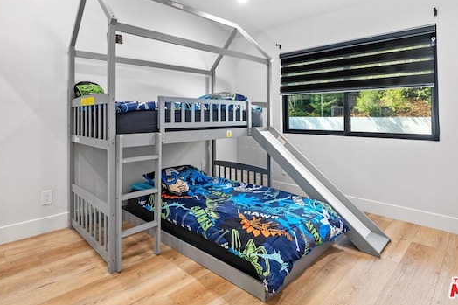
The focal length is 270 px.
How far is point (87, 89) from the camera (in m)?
2.516
